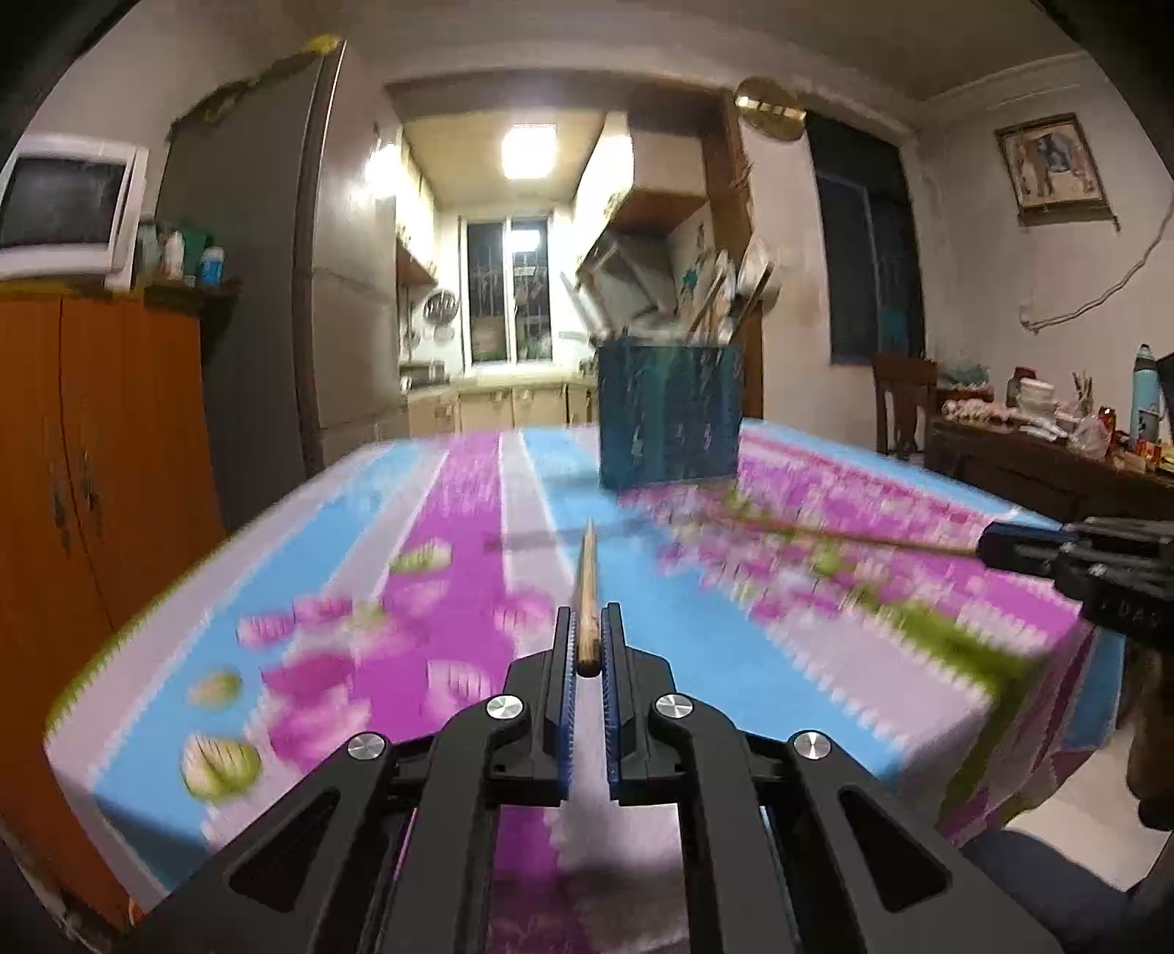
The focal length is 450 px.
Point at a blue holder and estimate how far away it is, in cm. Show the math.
Position in the image: (670, 402)
Opposite edges: (668, 345), (672, 481)
Span in pixels = √((672 - 668)² + (481 - 345)²) = 136 px
Real span ≈ 12.6 cm
Depth = focal length · real span / span in pixels = 450 · 12.6 / 136 = 41.7 cm
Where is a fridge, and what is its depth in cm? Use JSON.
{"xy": [307, 282], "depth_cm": 73.0}
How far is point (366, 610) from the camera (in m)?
0.222
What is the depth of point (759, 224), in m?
1.438
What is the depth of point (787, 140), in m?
1.342
